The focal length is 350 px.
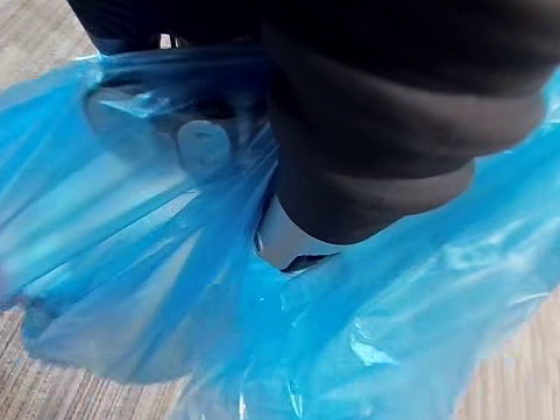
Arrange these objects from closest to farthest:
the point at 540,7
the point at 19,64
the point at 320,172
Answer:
the point at 540,7, the point at 320,172, the point at 19,64

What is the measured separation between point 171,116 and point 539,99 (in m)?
0.08

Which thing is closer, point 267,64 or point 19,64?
point 267,64

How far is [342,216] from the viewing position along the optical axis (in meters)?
0.08

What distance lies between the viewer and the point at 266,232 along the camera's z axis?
94 mm

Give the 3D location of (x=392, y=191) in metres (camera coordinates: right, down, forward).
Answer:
(0.023, -0.004, 0.070)

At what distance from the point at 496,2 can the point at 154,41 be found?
0.07 metres

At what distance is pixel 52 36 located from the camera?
0.65 m

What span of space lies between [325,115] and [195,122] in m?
0.03

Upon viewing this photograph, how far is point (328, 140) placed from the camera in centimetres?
6.4

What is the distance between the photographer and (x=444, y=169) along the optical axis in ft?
0.22

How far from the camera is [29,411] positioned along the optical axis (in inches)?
20.04

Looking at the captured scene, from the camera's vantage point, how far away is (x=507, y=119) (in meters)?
0.06

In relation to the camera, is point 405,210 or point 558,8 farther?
point 405,210

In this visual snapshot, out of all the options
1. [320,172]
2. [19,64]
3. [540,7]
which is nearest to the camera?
[540,7]

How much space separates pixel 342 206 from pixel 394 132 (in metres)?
0.02

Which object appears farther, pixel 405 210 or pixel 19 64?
pixel 19 64

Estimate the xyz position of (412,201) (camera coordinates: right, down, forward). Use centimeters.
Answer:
(2.9, -0.2, 7.5)

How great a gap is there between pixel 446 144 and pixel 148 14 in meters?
0.07

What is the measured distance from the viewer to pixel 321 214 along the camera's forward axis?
0.08 m

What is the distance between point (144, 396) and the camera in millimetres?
588

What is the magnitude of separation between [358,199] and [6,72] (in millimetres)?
741

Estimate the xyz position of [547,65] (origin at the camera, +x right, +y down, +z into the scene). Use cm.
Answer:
(4.4, -2.4, 5.6)
